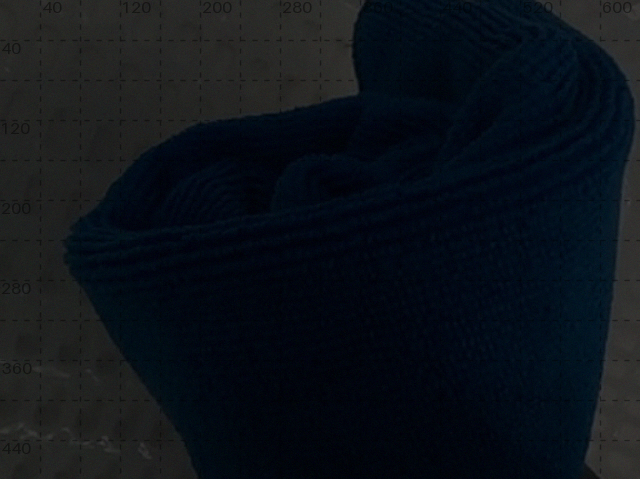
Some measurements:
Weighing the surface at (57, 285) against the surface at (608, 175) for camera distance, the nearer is the surface at (608, 175).
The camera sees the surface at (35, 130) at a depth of 0.196 meters.
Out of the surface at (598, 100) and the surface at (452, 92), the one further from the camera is the surface at (452, 92).
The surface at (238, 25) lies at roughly 0.212 meters from the camera.
